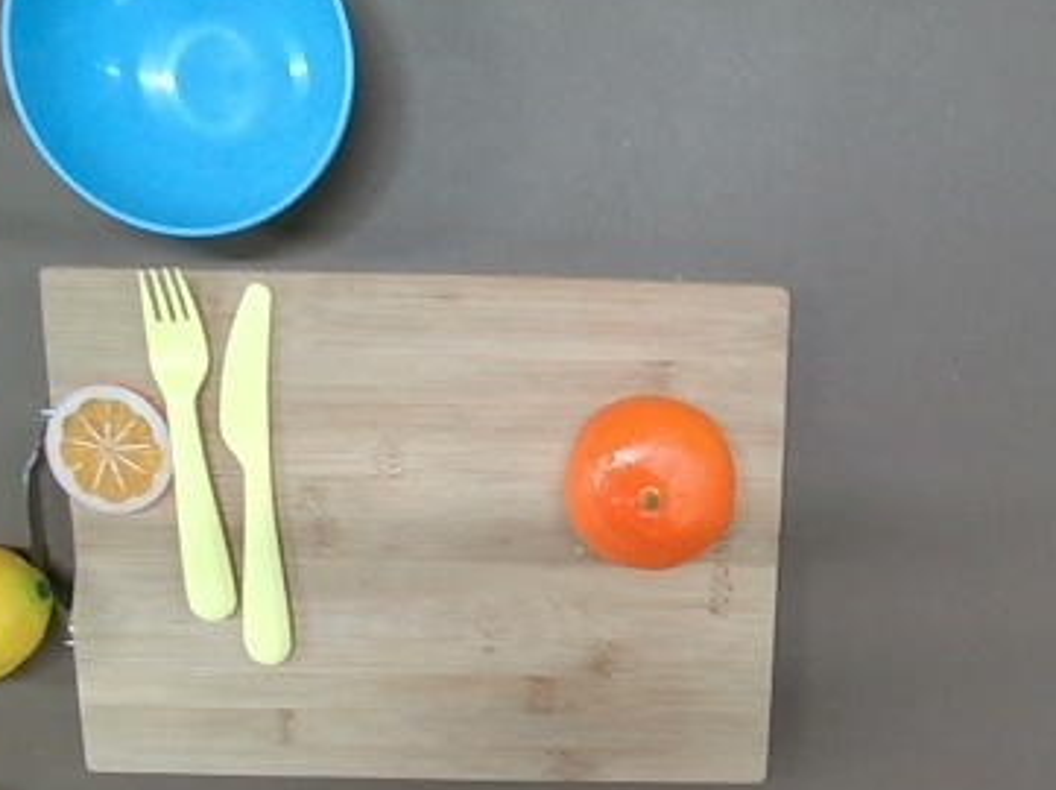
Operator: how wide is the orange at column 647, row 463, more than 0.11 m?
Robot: no
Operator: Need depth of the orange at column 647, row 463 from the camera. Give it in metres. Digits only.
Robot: 0.463
